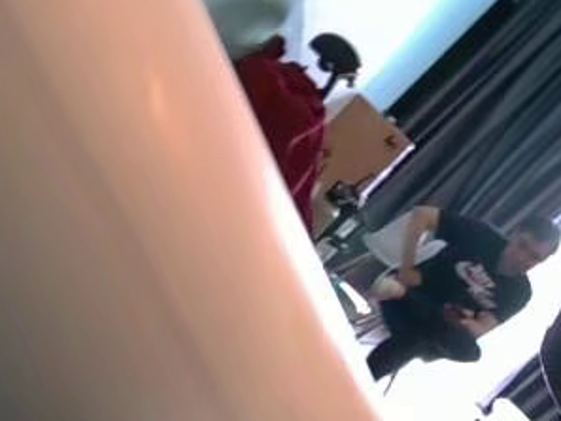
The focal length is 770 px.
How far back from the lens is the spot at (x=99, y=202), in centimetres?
Approx. 5.2 centimetres.
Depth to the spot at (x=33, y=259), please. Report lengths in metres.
Approx. 0.052 metres.
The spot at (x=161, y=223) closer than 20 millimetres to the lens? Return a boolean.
False
